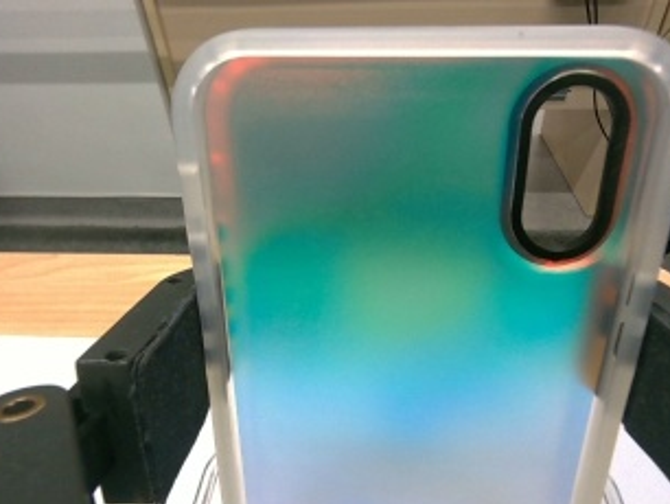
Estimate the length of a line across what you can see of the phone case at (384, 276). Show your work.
True size ≈ 7.2 cm
Endpoints: (198, 276), (653, 276)
Apparent size = 653 − 198 = 455 px
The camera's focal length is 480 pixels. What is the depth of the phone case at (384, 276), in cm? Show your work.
Distance = focal length × true size ÷ apparent size = 480 × 7.2 ÷ 455 = 7.6 cm
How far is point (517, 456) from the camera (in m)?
0.09
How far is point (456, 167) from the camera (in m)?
0.07
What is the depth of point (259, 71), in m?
0.06
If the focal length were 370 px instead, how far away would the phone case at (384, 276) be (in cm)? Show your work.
Distance = focal length × true size ÷ apparent size = 370 × 7.2 ÷ 455 = 5.9 cm
